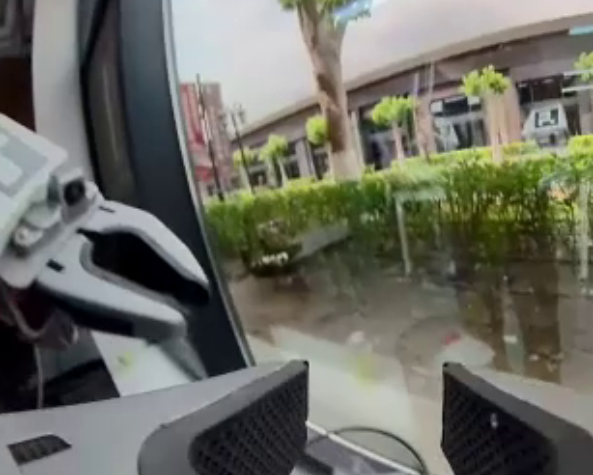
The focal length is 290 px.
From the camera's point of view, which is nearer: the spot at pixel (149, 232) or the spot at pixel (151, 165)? The spot at pixel (149, 232).
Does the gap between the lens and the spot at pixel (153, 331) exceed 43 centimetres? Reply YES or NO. NO.
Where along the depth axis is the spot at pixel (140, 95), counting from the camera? Roughly 61.8 centimetres.
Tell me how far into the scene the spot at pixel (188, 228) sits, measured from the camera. Roughly 72.4 centimetres.
